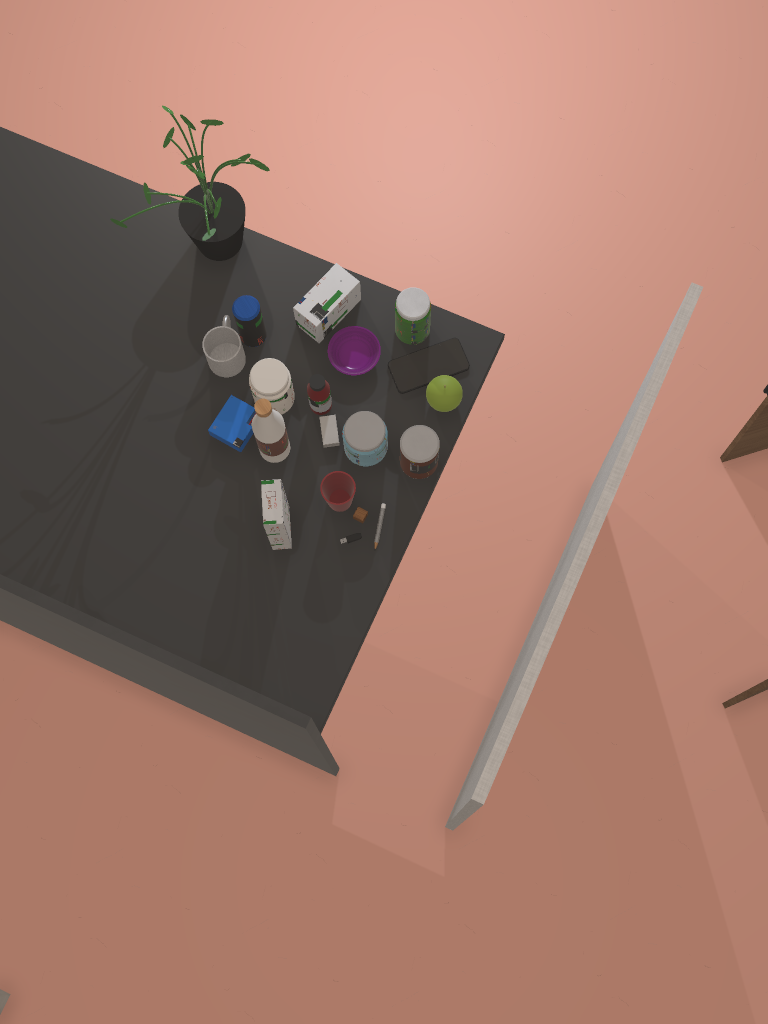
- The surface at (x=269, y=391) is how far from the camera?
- 2.42 metres
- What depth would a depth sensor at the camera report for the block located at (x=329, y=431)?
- 2.50 metres
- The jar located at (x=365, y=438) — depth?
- 2.41 metres
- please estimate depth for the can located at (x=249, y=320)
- 2.44 metres
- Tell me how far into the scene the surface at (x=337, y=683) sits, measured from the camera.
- 2.38 metres
